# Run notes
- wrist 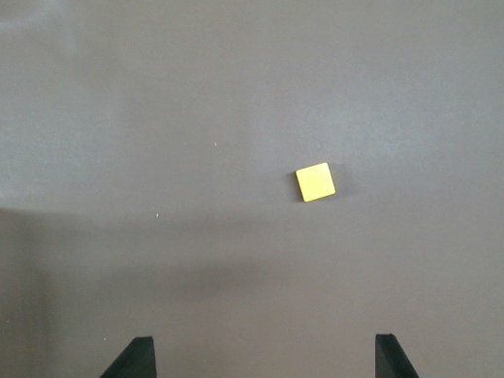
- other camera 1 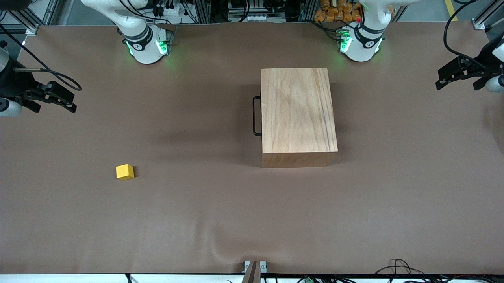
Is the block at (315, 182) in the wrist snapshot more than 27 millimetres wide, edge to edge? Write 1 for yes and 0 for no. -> 1
